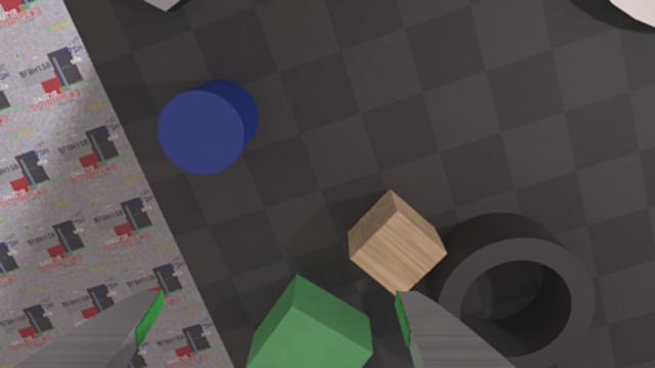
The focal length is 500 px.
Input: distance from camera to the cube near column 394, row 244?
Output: Roughly 335 mm.
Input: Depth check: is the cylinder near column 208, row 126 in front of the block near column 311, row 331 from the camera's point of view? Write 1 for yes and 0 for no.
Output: 1
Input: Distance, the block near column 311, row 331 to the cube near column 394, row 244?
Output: About 87 mm, straight-line.
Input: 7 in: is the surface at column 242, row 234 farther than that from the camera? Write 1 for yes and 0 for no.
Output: 1
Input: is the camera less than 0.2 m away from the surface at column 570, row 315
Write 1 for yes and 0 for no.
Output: 0
